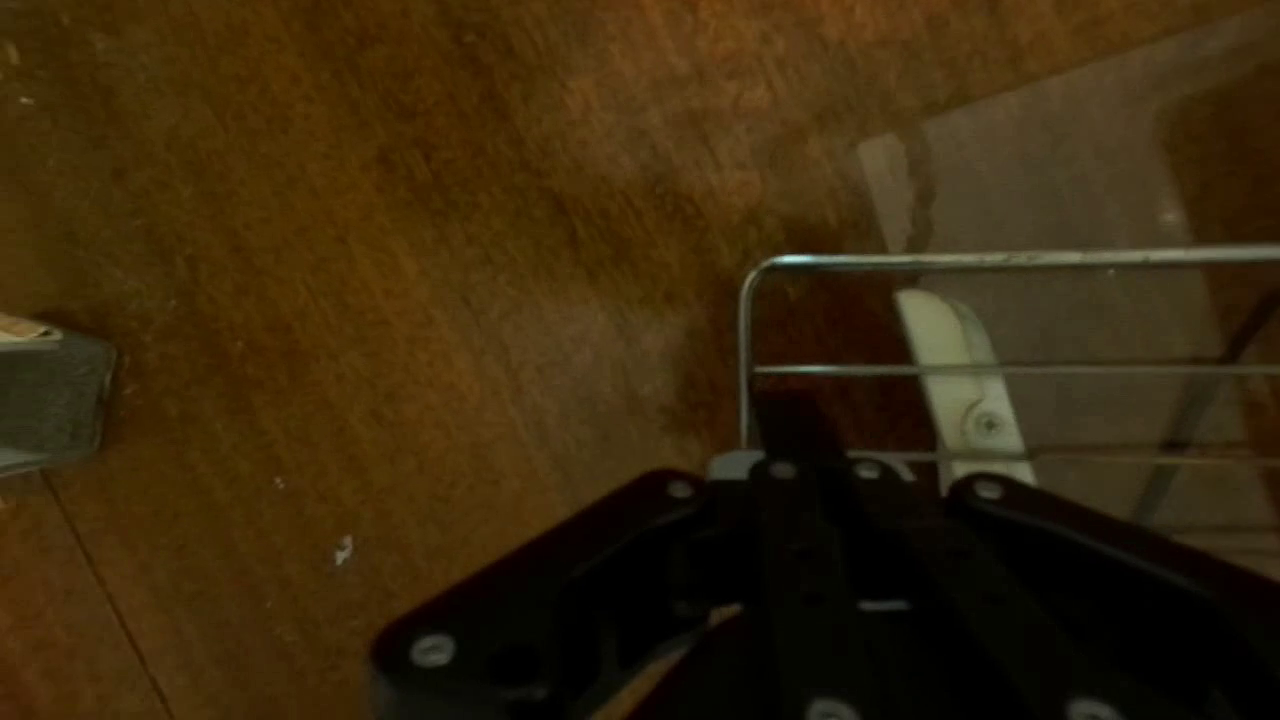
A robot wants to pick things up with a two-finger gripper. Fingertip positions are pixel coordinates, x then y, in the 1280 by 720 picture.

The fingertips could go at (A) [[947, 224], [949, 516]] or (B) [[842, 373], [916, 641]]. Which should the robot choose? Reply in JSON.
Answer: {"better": "A", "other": "slips"}

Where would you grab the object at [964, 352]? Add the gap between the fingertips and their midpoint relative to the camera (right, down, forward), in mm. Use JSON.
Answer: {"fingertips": [[856, 388], [1010, 343]], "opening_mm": 42, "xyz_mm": [78, 1, 200]}

